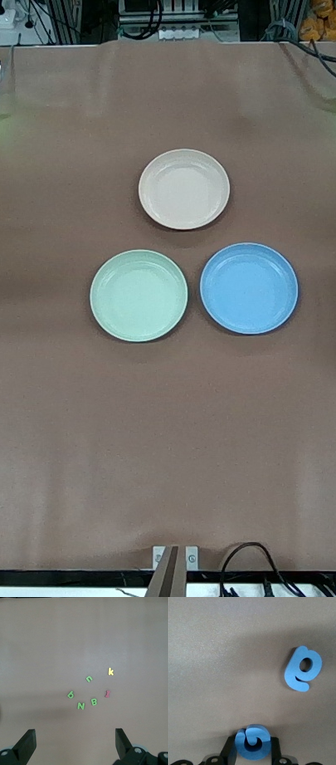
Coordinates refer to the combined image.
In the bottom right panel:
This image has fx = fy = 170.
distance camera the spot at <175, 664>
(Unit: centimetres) The depth is 15.1 cm.
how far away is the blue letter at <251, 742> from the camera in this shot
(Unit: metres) Somewhere near 0.147 m.
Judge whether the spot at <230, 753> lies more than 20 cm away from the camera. No
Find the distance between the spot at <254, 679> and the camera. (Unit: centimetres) It's about 14.6 cm away.
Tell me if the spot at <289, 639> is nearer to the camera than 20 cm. Yes
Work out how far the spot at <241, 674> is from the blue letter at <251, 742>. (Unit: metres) It's about 0.059 m.
